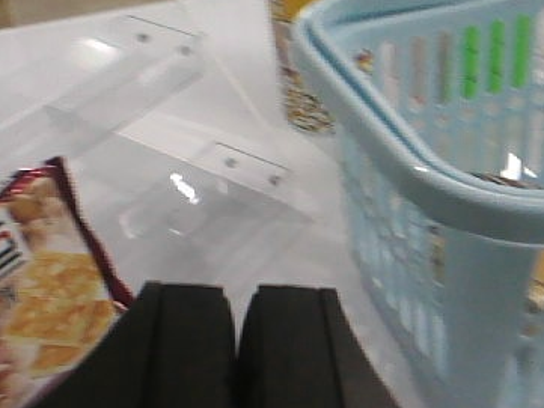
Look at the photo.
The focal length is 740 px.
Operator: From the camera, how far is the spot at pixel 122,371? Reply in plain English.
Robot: It's 3.4 in away.
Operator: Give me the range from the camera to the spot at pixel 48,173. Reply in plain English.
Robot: 16.9 in from the camera.
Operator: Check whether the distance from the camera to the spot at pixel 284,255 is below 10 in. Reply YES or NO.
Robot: NO
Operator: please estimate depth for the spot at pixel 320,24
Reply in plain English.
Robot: Close to 16.4 in.
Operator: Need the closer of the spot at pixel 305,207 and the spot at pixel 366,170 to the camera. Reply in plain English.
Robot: That would be the spot at pixel 366,170.
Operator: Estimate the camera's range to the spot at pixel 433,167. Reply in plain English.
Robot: About 12.2 in from the camera.
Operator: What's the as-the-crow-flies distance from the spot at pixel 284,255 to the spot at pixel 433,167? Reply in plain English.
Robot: The distance is about 9.9 in.
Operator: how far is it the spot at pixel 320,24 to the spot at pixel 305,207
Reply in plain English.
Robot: Estimated: 8.1 in.
